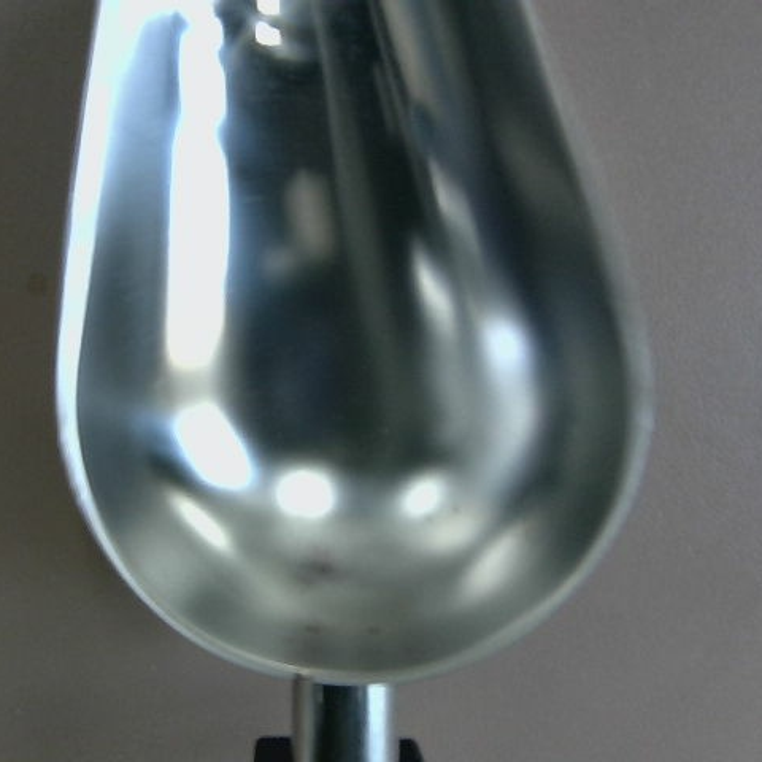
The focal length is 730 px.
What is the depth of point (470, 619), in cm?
13.8
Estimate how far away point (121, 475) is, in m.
0.140
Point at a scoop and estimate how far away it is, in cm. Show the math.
Location: (354, 388)
Edge pixels: (57, 380), (646, 380)
Size in pixels = 646 - 57 = 589 px
Actual size ~ 11.9 cm
Depth = focal length * actual size / size in pixels = 730 * 11.9 / 589 = 14.7 cm
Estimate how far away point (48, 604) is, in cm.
17.4
